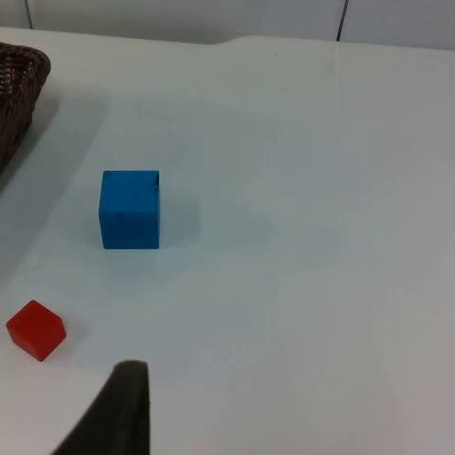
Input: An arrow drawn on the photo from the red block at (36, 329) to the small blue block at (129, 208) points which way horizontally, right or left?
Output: right
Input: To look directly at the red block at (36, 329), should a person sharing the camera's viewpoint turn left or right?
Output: left
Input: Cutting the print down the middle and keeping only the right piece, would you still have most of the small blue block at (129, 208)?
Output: no
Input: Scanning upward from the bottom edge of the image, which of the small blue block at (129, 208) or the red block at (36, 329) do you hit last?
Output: the small blue block
